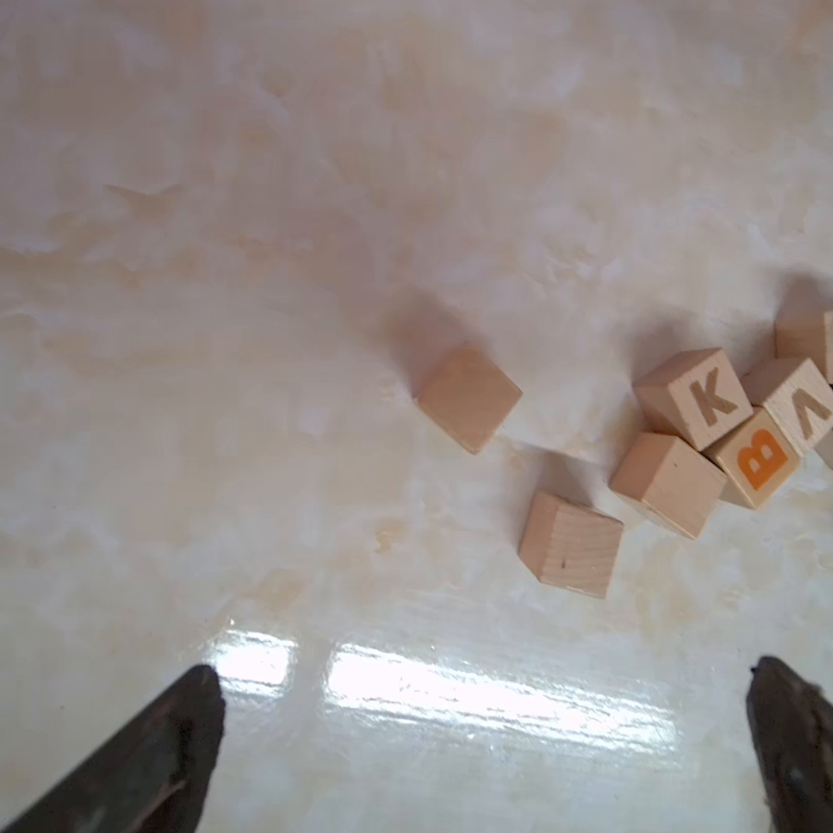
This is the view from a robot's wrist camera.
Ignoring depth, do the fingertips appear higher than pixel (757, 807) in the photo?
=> Yes.
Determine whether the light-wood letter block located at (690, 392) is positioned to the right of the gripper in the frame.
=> Yes.
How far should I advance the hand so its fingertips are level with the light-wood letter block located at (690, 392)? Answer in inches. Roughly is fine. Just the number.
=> 5
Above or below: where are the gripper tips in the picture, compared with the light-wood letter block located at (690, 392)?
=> Below.
